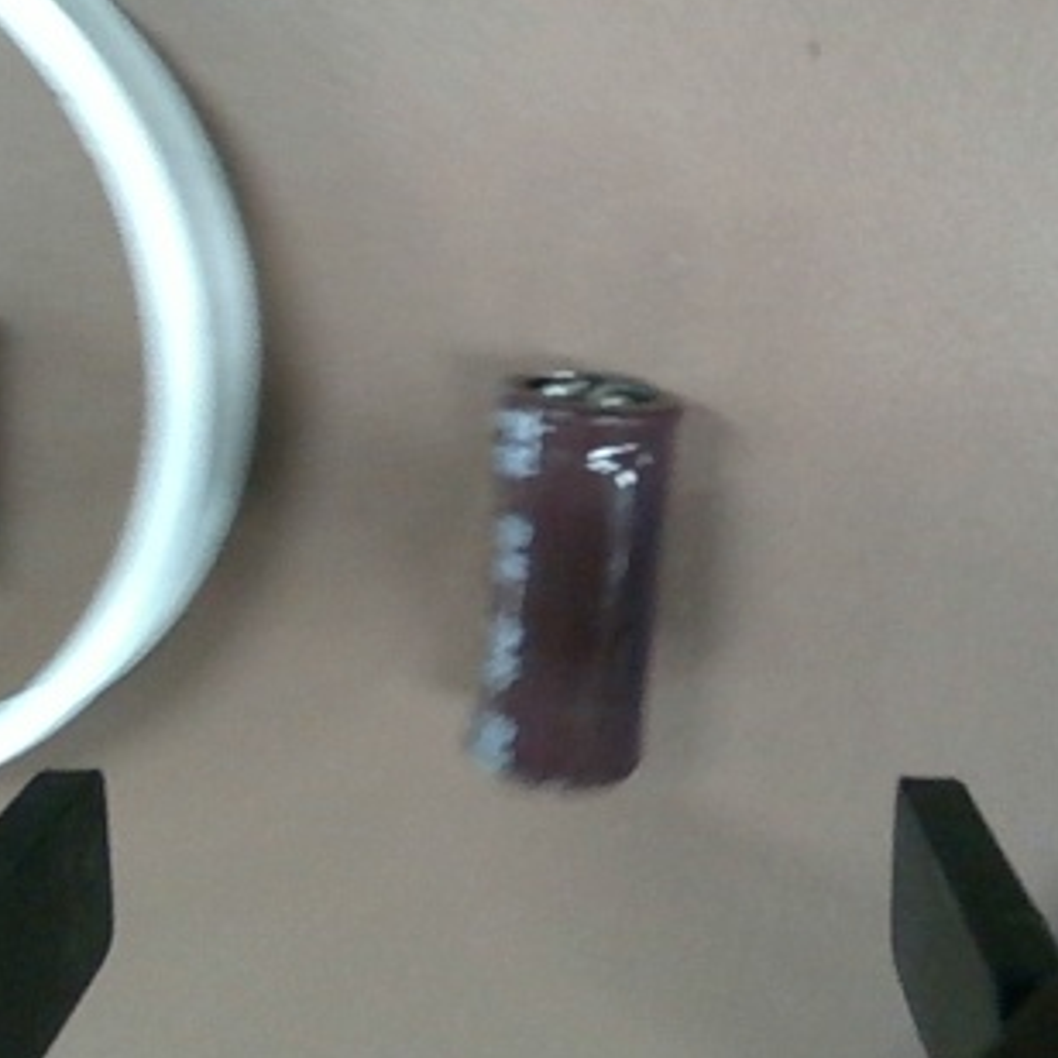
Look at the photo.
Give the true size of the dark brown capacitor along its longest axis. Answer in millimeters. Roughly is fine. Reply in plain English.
Tip to tip, the dark brown capacitor measures about 66 mm.

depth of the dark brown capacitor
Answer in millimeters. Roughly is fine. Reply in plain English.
The distance from the camera to the dark brown capacitor is 202 mm.

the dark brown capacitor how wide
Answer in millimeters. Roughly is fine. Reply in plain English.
From the image, the width of the dark brown capacitor is estimated at 25 mm.

